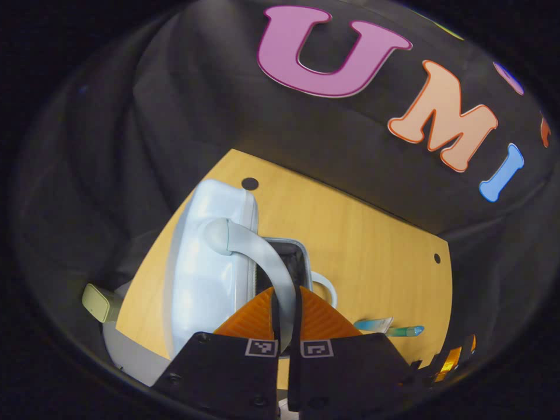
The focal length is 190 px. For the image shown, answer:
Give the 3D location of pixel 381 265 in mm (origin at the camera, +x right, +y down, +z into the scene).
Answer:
(276, 172, 433)

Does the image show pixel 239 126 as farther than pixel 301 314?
Yes

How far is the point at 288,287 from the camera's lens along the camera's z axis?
123 mm

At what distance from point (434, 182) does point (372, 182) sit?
0.181 metres

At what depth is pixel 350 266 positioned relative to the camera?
1.351 ft

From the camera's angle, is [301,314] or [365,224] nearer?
[301,314]

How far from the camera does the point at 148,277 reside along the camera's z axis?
0.296 metres

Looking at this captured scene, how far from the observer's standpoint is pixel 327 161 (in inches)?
18.04

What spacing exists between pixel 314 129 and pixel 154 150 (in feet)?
1.949

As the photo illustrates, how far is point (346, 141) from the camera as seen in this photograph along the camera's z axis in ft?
1.243

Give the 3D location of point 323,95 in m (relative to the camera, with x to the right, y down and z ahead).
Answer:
(0.080, -0.250, 0.290)

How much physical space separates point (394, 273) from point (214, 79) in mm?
740

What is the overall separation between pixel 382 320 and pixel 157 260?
0.473 metres

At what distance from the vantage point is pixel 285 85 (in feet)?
0.970

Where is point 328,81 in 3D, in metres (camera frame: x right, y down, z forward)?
(0.083, -0.265, 0.252)

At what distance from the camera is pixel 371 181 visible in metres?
0.457

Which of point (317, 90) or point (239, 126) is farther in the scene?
point (239, 126)

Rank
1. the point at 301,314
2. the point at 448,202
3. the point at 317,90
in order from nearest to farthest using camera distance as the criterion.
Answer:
the point at 301,314
the point at 317,90
the point at 448,202

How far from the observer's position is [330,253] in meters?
0.421

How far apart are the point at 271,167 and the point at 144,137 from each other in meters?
0.534

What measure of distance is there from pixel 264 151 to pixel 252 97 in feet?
0.622

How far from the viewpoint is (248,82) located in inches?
12.31

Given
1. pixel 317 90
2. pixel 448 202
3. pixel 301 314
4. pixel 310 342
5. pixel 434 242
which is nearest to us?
pixel 310 342
